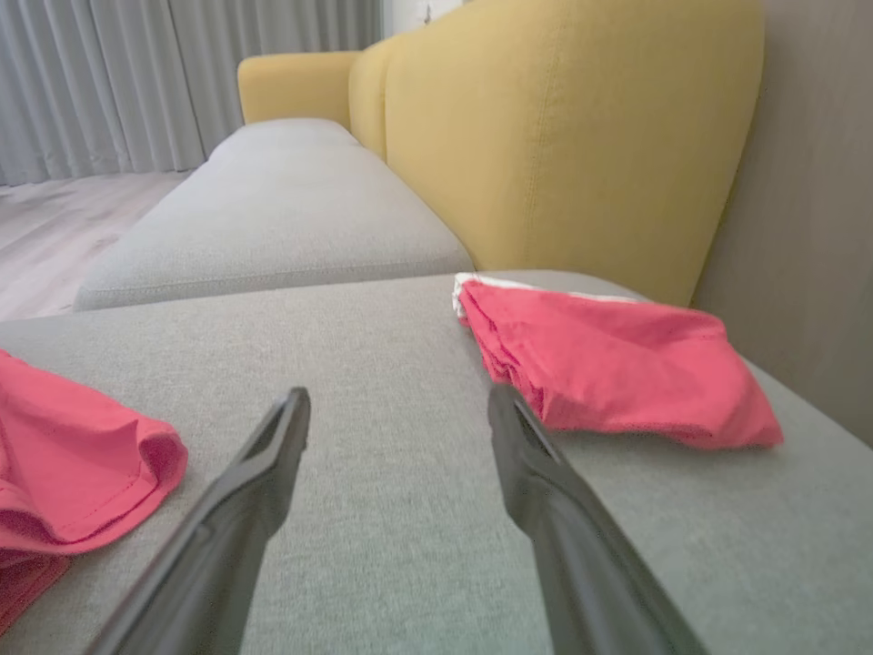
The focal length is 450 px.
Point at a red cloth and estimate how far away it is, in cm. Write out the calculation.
Position in the image: (620, 367)
Edge pixels: (481, 349), (758, 387)
Span in the image = √((758 - 481)² + (387 - 349)²) = 280 px
Physical span ≈ 15.0 cm
Distance = focal length × physical span / span in the image = 450 × 15.0 / 280 = 24.1 cm
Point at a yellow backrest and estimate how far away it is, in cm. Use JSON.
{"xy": [567, 103], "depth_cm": 49.3}
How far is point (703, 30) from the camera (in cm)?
46.2
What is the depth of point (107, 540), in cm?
18.6
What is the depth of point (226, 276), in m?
0.59
